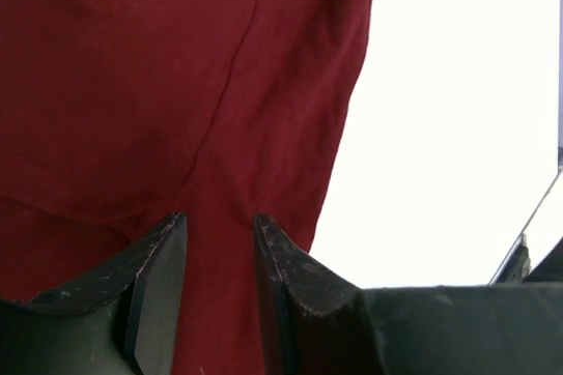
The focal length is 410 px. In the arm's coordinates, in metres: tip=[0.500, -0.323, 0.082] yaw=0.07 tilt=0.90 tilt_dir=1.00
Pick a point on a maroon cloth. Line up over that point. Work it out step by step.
Maroon cloth: pixel (108, 76)
Where the gripper would land: (152, 187)
Offset right in the picture ≈ -0.018 m
Offset up in the picture ≈ 0.051 m
Picture right, in the arm's axes = (cos(yaw), sin(yaw)) = (cos(0.07), sin(0.07)) = (0.998, 0.070)
Picture up, in the arm's axes = (-sin(yaw), cos(yaw)) = (-0.070, 0.998)
Move = offset right · picture right + offset up · picture up = -0.018 · (0.998, 0.070) + 0.051 · (-0.070, 0.998) = (-0.022, 0.050) m
New position = tip + move = (0.500, -0.323) + (-0.022, 0.050) = (0.478, -0.273) m
Distance to move = √((-0.022)² + 0.050²) = 0.055 m
Lined up before moving (within 0.02 m)? 0.055 ≥ 0.02, so no
